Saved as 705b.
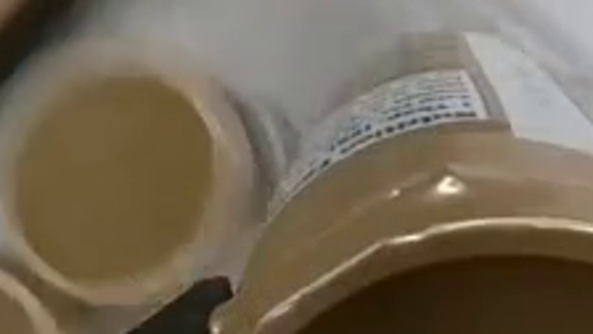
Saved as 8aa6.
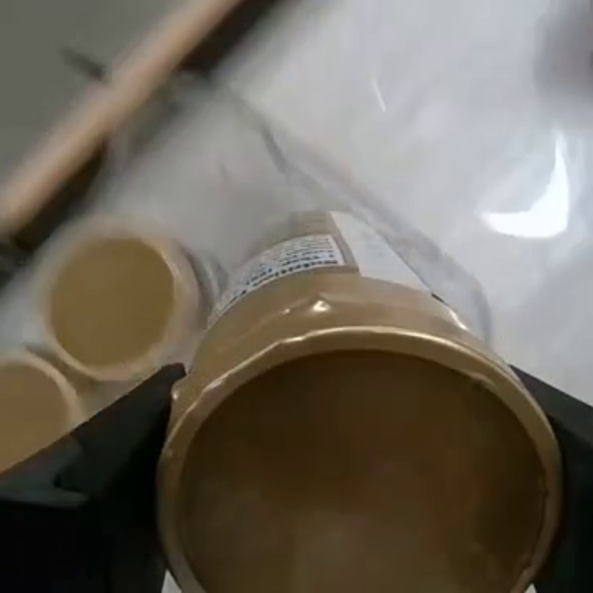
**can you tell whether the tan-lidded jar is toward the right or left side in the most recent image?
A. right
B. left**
B. left

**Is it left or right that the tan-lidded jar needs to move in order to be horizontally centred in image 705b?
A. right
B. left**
A. right

